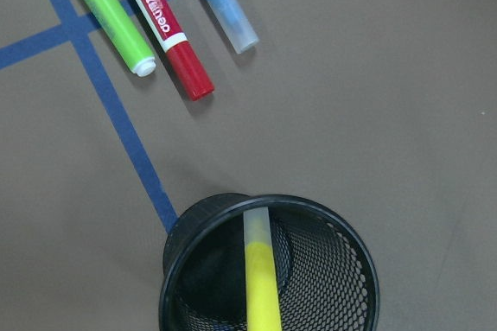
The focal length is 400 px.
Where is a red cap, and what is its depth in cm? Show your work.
Position in the image: (187, 66)
Opposite edges: (175, 45), (203, 95)
Apparent size = √((203 - 175)² + (95 - 45)²) = 57 px
Physical size ≈ 3.2 cm
Distance = focal length · physical size / apparent size = 400 · 3.2 / 57 = 22.5 cm
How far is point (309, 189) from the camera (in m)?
0.257
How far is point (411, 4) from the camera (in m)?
0.263
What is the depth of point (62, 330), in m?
0.234
